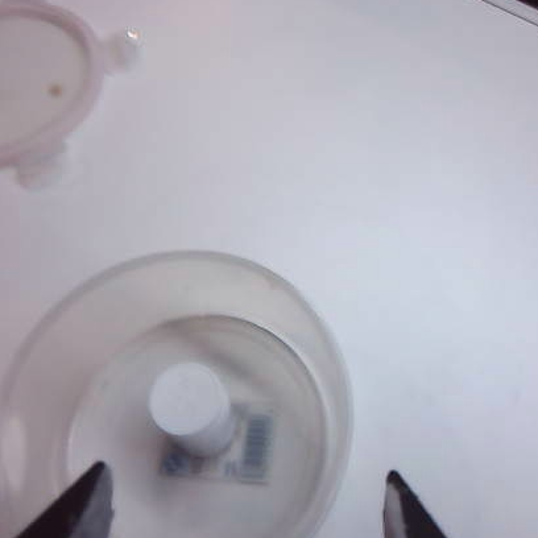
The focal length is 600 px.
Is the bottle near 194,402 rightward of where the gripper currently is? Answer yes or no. no
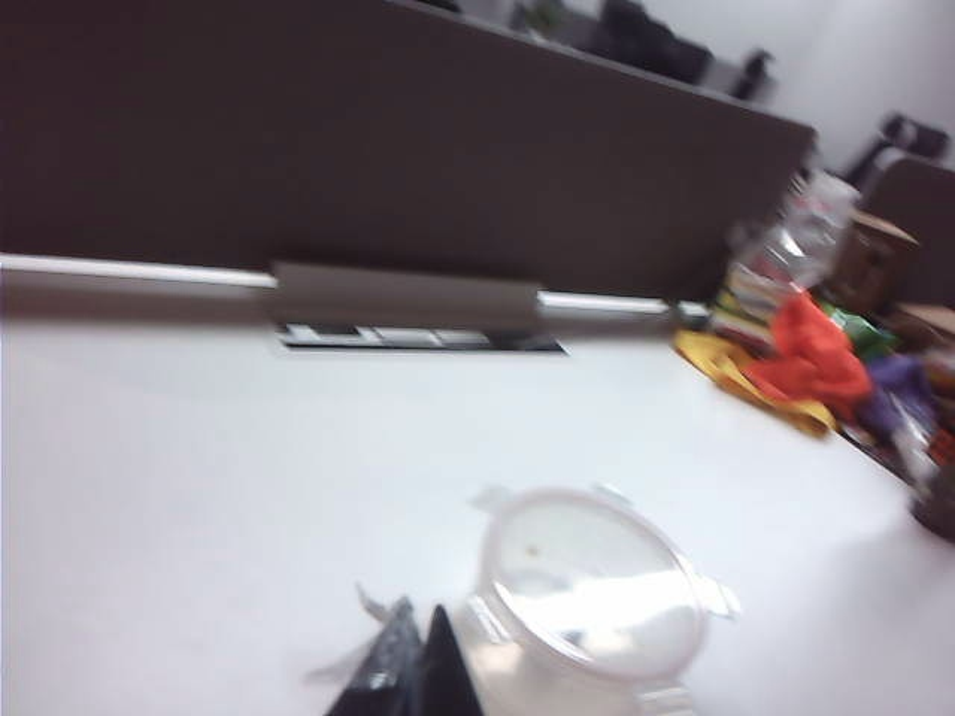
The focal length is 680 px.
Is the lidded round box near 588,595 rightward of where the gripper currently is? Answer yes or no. yes
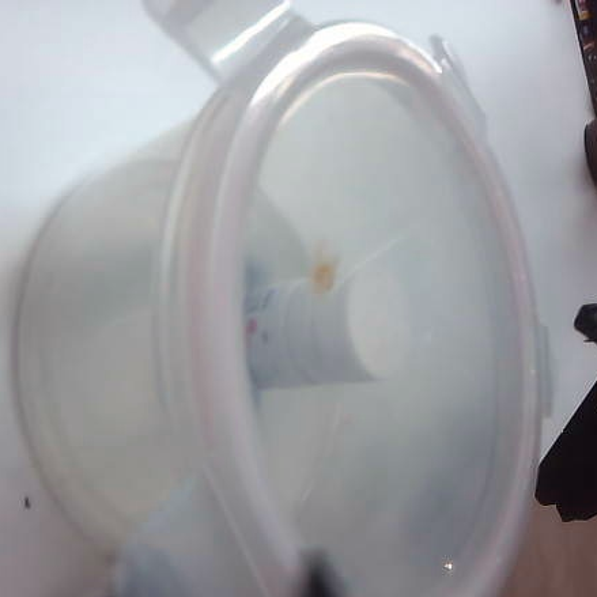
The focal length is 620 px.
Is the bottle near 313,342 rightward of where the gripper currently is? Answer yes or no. yes
